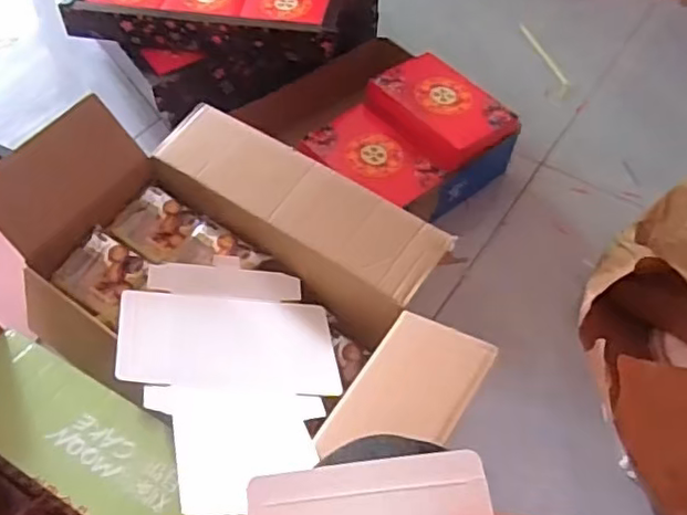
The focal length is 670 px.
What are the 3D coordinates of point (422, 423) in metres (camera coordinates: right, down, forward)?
(0.068, 0.148, 0.611)

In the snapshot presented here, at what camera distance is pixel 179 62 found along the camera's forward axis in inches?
40.36

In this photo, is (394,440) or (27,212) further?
(27,212)

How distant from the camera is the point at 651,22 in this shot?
142.3 centimetres

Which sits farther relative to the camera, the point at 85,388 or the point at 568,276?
the point at 568,276

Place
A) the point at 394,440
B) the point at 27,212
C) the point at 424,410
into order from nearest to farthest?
1. the point at 394,440
2. the point at 424,410
3. the point at 27,212

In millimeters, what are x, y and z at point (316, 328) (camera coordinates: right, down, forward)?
(-32, 82, 772)

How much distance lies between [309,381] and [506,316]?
377 millimetres

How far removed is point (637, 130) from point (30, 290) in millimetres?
1043

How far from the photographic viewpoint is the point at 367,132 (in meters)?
1.06

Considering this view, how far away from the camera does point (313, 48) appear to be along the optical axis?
101.0 cm

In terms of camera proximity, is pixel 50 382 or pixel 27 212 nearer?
pixel 50 382

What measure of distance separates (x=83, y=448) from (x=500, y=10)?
49.40 inches

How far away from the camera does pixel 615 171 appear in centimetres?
118.0

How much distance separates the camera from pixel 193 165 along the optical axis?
2.685ft

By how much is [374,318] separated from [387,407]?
14.1 centimetres

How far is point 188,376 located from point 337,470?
0.34 meters

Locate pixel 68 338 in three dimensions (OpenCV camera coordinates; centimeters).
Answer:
(-32.5, 9.6, 76.4)

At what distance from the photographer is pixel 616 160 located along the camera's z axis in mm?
1196

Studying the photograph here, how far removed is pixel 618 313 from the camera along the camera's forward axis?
94.2cm

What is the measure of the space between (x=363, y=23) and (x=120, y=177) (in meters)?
0.59

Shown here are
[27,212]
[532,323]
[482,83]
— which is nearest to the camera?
[27,212]

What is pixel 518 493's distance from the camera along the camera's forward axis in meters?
0.87
